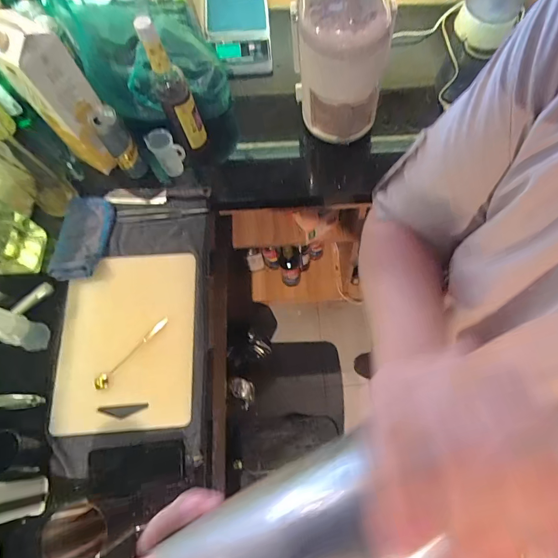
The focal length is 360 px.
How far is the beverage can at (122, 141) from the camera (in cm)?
76.0
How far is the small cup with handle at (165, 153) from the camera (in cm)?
79.7
